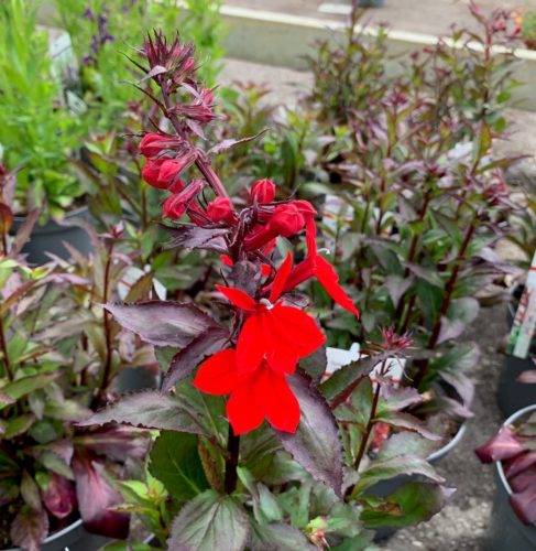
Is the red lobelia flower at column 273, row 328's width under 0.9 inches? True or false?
false
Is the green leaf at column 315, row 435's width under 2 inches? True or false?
true
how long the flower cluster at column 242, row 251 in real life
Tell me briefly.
7.1 inches end to end.
